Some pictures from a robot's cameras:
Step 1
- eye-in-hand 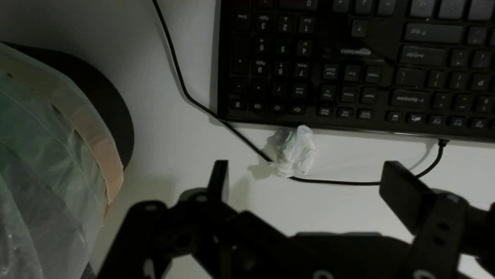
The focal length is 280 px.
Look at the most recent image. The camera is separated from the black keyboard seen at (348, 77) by 25.7 cm.
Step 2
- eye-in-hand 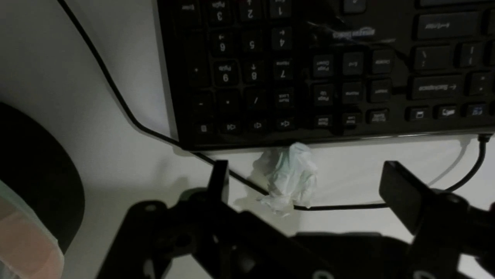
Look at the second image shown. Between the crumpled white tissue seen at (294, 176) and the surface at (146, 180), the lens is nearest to the crumpled white tissue seen at (294, 176).
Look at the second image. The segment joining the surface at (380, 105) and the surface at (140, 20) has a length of 17.5 cm.
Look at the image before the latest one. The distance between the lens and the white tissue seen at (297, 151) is 27.1 cm.
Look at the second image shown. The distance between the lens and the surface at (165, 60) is 19.1 cm.
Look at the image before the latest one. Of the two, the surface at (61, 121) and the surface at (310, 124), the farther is the surface at (310, 124).
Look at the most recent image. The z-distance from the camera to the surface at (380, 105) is 19.4 cm.
